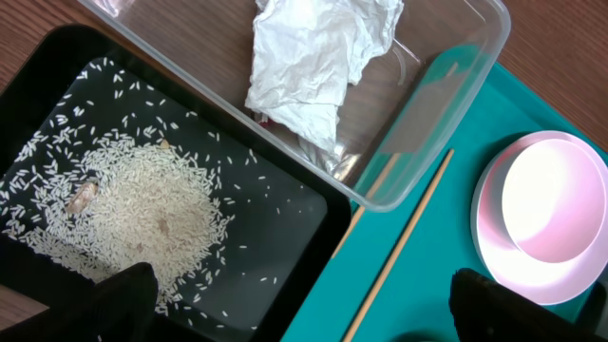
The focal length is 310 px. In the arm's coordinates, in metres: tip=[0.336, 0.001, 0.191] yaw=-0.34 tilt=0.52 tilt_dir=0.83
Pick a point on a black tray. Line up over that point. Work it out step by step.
Black tray: at (290, 238)
Going straight down, the gripper lands at: (259, 211)
Offset right in the image ~ 0.029 m
Offset up in the image ~ -0.027 m
Image right, in the arm's axes = (cos(yaw), sin(yaw)) = (cos(-0.34), sin(-0.34)) = (0.943, -0.333)
Image up, in the arm's axes = (-sin(yaw), cos(yaw)) = (0.333, 0.943)
Move = offset right * image right + offset up * image up = 0.029 * (0.943, -0.333) + (-0.027) * (0.333, 0.943) = (0.018, -0.035) m
Target = tip + move = (0.336, 0.001) + (0.018, -0.035) = (0.354, -0.034) m
Distance to move = sqrt(0.018**2 + (-0.035)**2) = 0.039 m
Lined up before moving (within 0.02 m)? 0.039 >= 0.02, so no
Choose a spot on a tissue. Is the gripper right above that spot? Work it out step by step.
Tissue: at (319, 38)
Going straight down, the gripper lands at: (259, 211)
Offset right in the image ~ 0.042 m
Offset up in the image ~ 0.144 m
Image right, in the arm's axes = (cos(yaw), sin(yaw)) = (cos(-0.34), sin(-0.34)) = (0.943, -0.333)
Image up, in the arm's axes = (-sin(yaw), cos(yaw)) = (0.333, 0.943)
Move = offset right * image right + offset up * image up = 0.042 * (0.943, -0.333) + 0.144 * (0.333, 0.943) = (0.088, 0.122) m
Target = tip + move = (0.336, 0.001) + (0.088, 0.122) = (0.424, 0.123) m
Distance to move = sqrt(0.088**2 + 0.122**2) = 0.150 m
Lined up (within 0.02 m)? 0.150 >= 0.02, so no
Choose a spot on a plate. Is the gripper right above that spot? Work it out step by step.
Plate: at (549, 283)
Going straight down, the gripper lands at: (259, 211)
Offset right in the image ~ 0.322 m
Offset up in the image ~ -0.085 m
Image right, in the arm's axes = (cos(yaw), sin(yaw)) = (cos(-0.34), sin(-0.34)) = (0.943, -0.333)
Image up, in the arm's axes = (-sin(yaw), cos(yaw)) = (0.333, 0.943)
Move = offset right * image right + offset up * image up = 0.322 * (0.943, -0.333) + (-0.085) * (0.333, 0.943) = (0.275, -0.187) m
Target = tip + move = (0.336, 0.001) + (0.275, -0.187) = (0.611, -0.186) m
Distance to move = sqrt(0.275**2 + (-0.187)**2) = 0.333 m
Lined up (within 0.02 m)? 0.333 >= 0.02, so no
